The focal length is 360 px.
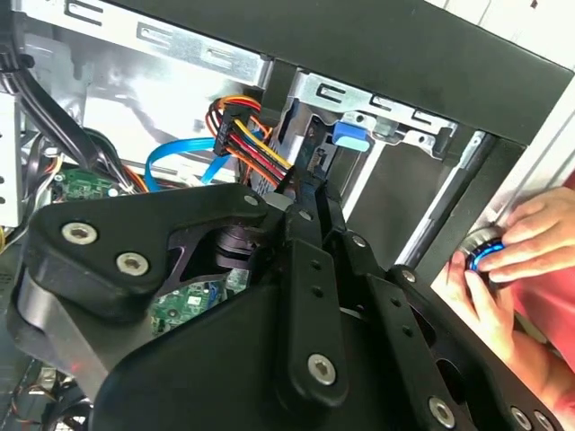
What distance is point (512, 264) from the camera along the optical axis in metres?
0.404

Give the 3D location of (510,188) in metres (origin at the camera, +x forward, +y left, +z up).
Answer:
(0.419, -0.267, 0.031)

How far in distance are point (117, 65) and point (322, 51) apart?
0.209 m

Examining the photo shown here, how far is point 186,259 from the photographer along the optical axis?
97 mm

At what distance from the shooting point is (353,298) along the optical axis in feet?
0.344

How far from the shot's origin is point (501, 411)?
0.250ft

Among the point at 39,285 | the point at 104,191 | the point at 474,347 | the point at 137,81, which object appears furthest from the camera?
the point at 104,191

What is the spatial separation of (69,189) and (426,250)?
0.945ft

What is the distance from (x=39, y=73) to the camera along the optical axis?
0.709 ft

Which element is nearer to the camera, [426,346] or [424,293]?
[426,346]

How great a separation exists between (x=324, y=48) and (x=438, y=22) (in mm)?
45

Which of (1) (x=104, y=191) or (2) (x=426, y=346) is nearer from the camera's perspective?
(2) (x=426, y=346)

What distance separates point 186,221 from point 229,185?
1.08 inches

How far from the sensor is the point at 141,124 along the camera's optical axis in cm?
30.2

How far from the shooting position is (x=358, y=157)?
0.600 feet

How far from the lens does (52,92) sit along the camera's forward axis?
222mm

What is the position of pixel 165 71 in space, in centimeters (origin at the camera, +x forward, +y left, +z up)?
(28.3, 9.6, 11.4)
